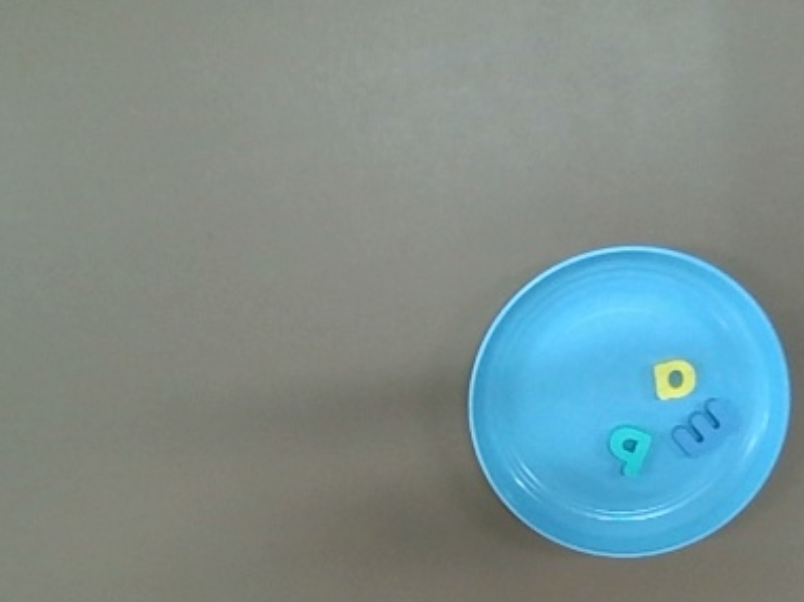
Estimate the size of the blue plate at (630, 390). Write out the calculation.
Actual span ~ 19.4 cm
Edges: (470, 402), (788, 402)
Span in the image = 788 - 470 = 318 px
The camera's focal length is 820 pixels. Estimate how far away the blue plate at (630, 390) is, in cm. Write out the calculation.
Depth = focal length * actual span / span in the image = 820 * 19.4 / 318 = 50.0 cm
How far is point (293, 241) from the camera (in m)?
0.501
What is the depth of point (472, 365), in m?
0.516
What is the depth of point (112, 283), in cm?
50.7
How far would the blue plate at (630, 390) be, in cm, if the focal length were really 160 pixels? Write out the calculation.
Depth = focal length * actual span / span in the image = 160 * 19.4 / 318 = 9.8 cm
